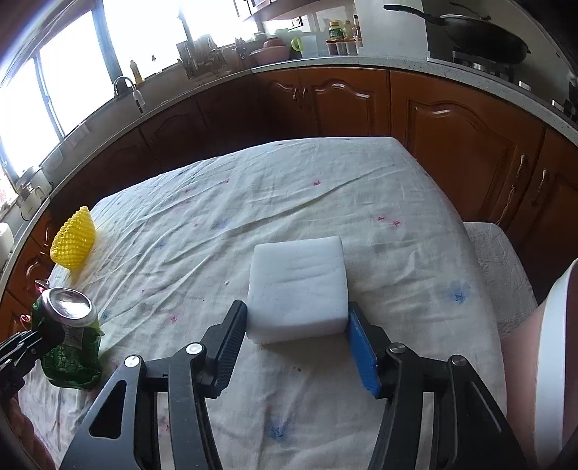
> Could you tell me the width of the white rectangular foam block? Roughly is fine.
approx. 56 mm
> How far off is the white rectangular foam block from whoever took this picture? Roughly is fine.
approx. 122 mm
